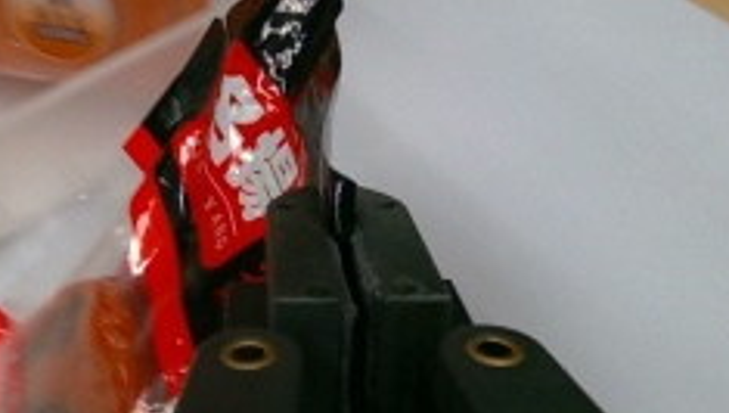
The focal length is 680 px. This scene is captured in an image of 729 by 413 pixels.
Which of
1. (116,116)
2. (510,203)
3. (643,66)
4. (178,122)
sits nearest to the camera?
(178,122)

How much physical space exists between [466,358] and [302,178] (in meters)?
0.059

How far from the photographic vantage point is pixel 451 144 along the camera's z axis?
23.5 centimetres

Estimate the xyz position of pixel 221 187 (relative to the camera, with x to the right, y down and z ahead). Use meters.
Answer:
(-0.028, -0.004, 0.130)

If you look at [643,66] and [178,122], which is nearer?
[178,122]

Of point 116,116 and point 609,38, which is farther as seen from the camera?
point 609,38

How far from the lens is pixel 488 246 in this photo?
0.212 metres

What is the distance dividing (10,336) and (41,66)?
0.093 metres

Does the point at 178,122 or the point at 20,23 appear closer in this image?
the point at 178,122

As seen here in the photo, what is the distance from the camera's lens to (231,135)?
13.0cm

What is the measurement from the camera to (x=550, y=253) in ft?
0.694

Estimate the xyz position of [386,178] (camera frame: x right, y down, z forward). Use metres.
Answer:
(0.006, -0.009, 0.226)

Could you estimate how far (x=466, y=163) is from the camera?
0.230 m

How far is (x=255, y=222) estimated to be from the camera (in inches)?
4.91

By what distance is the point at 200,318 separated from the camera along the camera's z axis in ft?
0.418

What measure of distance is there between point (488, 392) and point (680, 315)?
6.10 inches

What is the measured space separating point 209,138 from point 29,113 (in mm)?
70

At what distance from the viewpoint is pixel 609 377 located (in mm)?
190

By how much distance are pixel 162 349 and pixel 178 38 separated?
0.316ft

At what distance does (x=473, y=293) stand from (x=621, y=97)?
0.097m

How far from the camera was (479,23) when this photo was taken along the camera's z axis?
0.885ft

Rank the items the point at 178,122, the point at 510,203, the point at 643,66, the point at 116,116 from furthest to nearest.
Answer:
1. the point at 643,66
2. the point at 510,203
3. the point at 116,116
4. the point at 178,122

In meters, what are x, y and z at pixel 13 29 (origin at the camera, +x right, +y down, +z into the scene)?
(-0.114, -0.058, 0.206)
